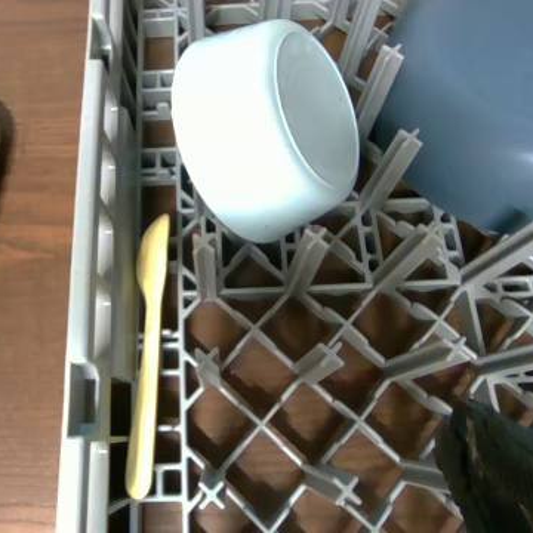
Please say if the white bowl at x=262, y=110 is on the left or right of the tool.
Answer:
right
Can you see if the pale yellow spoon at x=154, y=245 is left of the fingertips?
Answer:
Yes
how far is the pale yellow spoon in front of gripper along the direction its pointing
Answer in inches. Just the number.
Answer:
7.5
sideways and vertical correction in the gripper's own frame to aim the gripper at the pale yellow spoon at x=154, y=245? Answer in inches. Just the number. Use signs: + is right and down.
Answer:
-1.1, 1.4
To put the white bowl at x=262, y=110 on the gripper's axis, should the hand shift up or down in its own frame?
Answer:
up
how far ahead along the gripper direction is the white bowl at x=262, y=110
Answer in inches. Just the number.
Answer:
5.8
